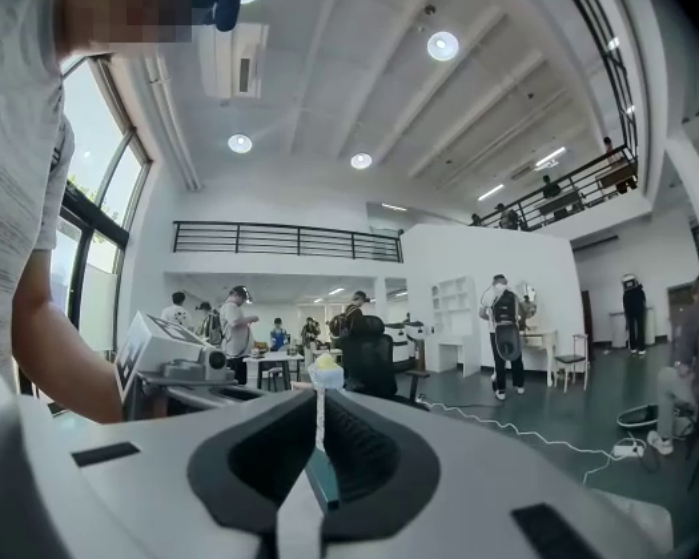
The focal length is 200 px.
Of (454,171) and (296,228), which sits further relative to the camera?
(454,171)

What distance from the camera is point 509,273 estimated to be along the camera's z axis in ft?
10.510

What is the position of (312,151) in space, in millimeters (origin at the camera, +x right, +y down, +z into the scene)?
(-961, -3626, 5059)

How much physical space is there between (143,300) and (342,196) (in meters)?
5.541

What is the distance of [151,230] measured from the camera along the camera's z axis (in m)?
2.812

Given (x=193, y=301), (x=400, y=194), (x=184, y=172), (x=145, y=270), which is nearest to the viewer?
(x=145, y=270)

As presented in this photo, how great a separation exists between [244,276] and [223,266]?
1.809 ft

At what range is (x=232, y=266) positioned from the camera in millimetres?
4177

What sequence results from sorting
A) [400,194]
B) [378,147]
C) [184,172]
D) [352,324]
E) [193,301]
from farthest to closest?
[400,194], [378,147], [193,301], [184,172], [352,324]

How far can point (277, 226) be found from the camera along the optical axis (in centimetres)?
474.9

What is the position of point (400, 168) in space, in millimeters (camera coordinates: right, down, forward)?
(1668, -3542, 5996)

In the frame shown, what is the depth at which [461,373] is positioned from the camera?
3.459 m

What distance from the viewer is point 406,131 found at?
4.583m

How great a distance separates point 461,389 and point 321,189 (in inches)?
221.82

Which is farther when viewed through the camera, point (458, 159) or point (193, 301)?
point (458, 159)

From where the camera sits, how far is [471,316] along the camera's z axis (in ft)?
12.026

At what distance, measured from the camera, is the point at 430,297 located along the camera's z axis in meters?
4.777

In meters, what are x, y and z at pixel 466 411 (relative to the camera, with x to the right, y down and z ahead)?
(1.430, 1.526, 1.954)

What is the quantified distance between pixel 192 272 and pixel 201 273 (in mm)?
225

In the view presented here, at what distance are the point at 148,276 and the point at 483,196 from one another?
30.107 feet

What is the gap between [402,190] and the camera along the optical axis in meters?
6.245

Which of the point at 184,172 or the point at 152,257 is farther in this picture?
the point at 184,172

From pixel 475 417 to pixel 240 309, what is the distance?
3087mm
